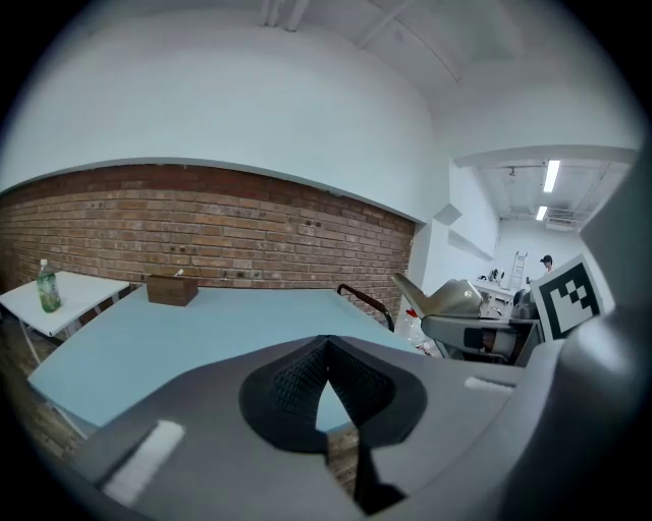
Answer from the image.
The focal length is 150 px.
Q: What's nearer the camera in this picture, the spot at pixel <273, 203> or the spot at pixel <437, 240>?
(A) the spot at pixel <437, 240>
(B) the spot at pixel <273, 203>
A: B
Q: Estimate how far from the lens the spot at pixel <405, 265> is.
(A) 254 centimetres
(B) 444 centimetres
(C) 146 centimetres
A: C
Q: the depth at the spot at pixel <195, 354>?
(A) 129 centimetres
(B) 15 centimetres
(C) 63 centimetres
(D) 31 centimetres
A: D
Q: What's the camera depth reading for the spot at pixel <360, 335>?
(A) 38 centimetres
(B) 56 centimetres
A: B
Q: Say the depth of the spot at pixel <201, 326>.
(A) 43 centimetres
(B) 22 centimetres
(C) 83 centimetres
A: A
